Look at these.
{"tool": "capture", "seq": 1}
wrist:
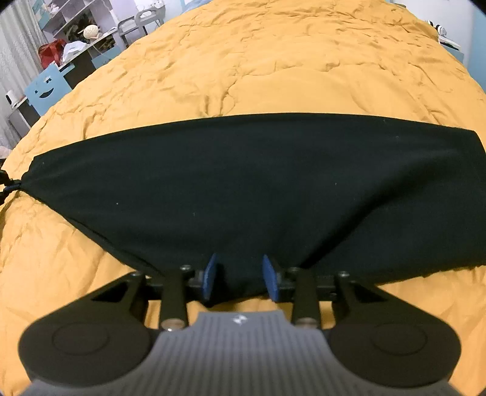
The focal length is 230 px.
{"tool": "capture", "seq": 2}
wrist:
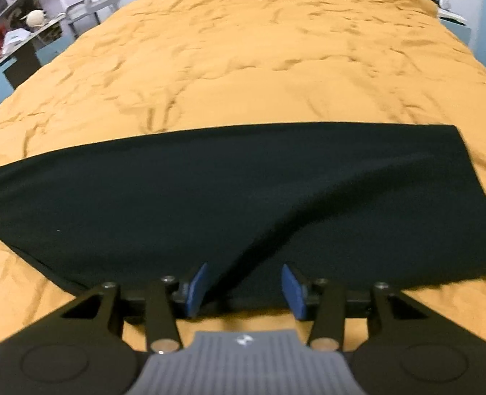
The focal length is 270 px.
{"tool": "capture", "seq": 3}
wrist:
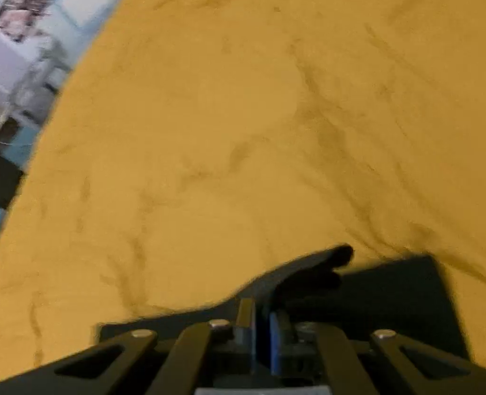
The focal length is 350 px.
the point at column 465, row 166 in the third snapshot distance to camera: 28.9 cm
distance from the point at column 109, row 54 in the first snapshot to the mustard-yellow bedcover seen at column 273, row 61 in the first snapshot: 189.8 cm
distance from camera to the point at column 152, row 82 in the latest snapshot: 85.0 cm
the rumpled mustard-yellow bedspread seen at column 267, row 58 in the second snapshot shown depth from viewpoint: 44.4 cm
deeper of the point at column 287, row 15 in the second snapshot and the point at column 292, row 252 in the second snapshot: The point at column 287, row 15 in the second snapshot
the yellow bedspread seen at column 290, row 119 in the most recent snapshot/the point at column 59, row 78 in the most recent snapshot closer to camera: The yellow bedspread seen at column 290, row 119 in the most recent snapshot
